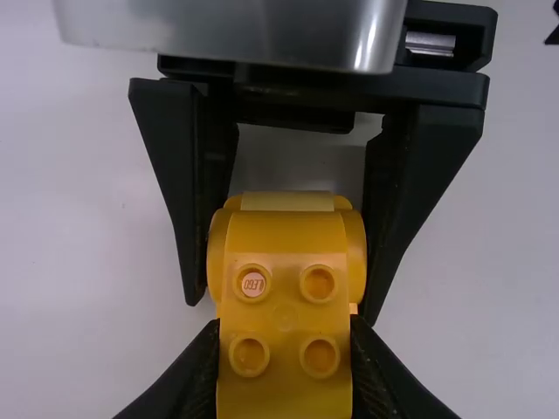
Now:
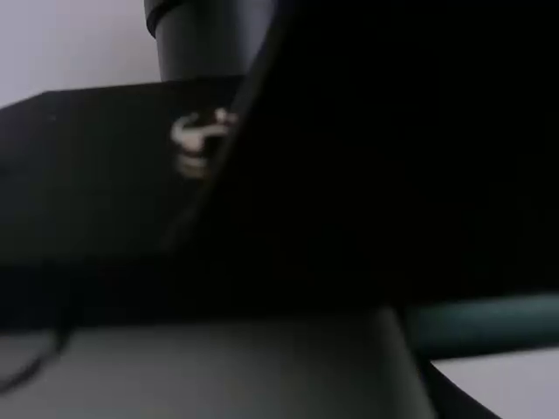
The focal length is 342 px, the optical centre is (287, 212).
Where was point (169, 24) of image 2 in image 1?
out of view
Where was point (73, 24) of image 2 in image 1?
out of view
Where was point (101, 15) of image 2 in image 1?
out of view
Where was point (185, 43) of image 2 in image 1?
out of view
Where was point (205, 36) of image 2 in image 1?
out of view
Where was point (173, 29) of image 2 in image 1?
out of view
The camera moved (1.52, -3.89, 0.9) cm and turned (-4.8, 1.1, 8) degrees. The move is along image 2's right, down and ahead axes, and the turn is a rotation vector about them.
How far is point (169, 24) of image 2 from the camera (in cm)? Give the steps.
Same point in image 1: out of view, so can't triangulate
Depth: about 8.3 cm
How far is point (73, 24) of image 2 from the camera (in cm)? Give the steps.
Same point in image 1: out of view, so can't triangulate
Depth: about 17.8 cm
